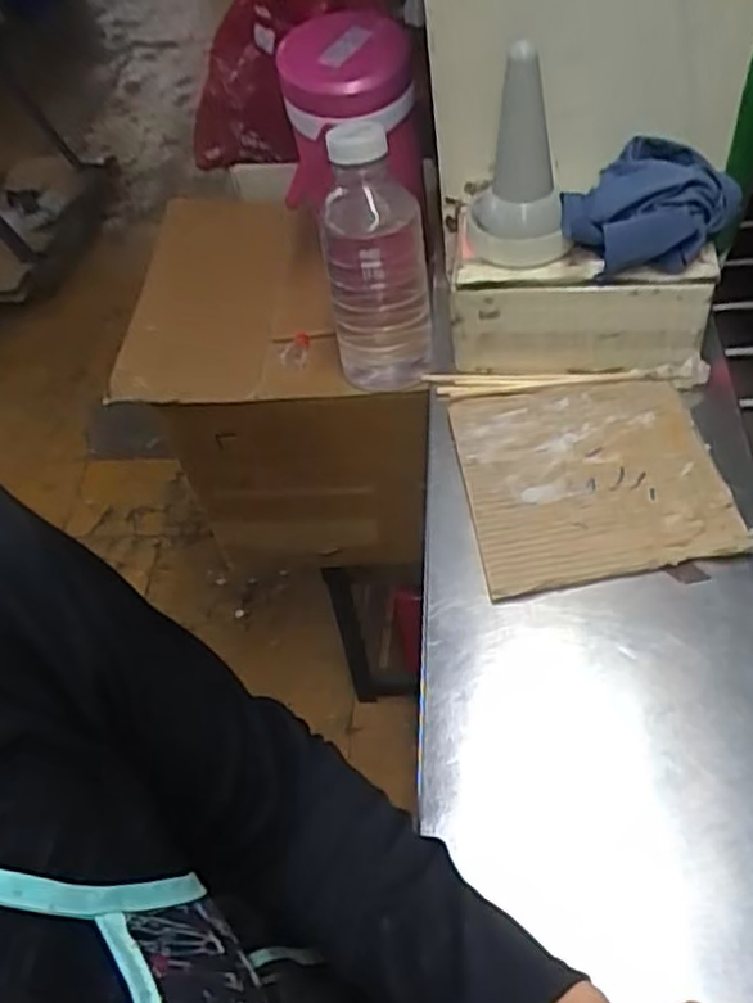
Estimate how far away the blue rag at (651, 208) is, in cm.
59.4
